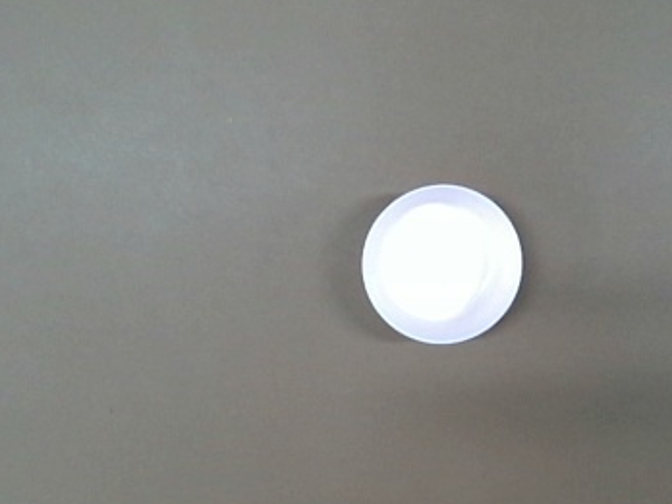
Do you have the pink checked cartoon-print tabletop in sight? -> no
Point to the white bowl. If it isn't there, say "null". -> 441,263
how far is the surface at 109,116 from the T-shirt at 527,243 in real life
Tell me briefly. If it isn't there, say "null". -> null
